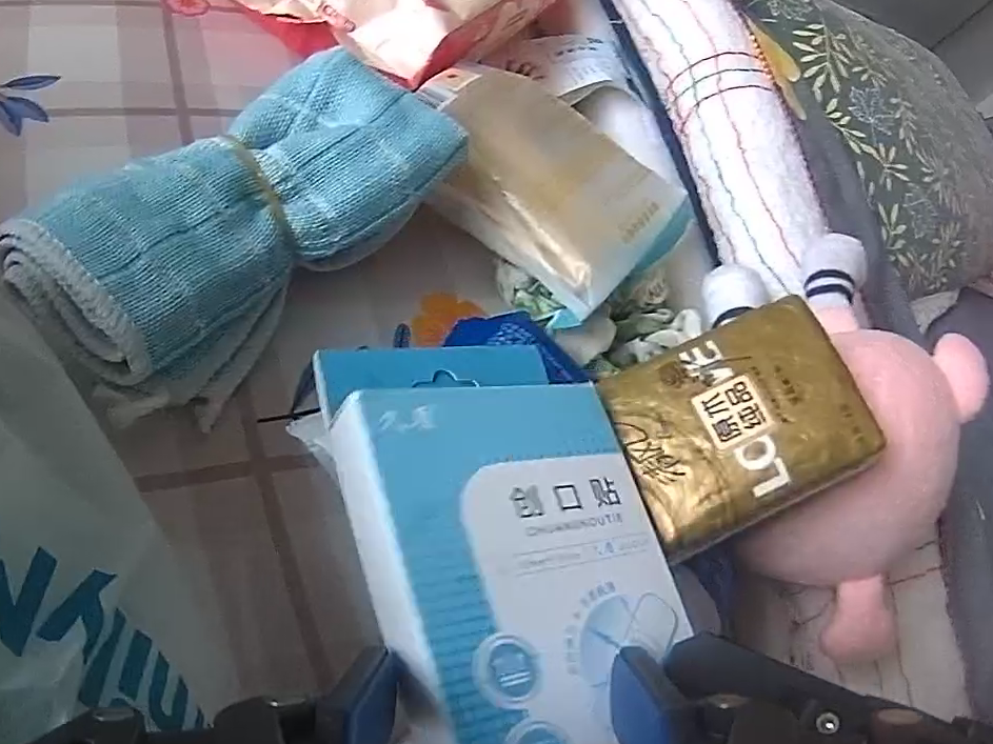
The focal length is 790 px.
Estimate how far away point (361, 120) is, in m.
0.223
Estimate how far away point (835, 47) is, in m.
0.398
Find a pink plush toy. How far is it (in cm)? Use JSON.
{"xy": [843, 536], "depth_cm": 22.3}
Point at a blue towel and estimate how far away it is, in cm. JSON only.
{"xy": [154, 275], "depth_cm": 18.2}
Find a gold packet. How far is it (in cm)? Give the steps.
Pixel: (750, 417)
Edge pixels: (700, 337), (781, 509)
Size in the image = √((781 − 700)² + (509 − 337)²) = 190 px
Physical size ≈ 5.1 cm
Distance from the camera = focal length × physical size / size in the image = 790 × 5.1 / 190 = 21.2 cm
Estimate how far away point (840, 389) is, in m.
0.198
